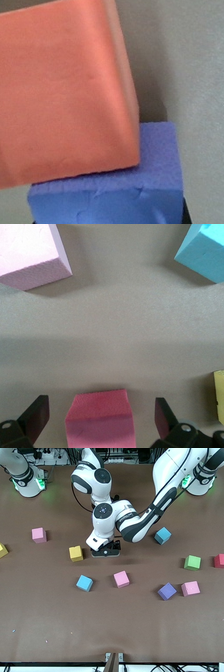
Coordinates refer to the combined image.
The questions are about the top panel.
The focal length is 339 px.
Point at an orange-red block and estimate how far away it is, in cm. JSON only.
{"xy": [36, 91], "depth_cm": 11.2}
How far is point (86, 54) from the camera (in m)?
0.108
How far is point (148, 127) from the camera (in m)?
0.153
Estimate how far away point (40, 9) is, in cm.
10.5
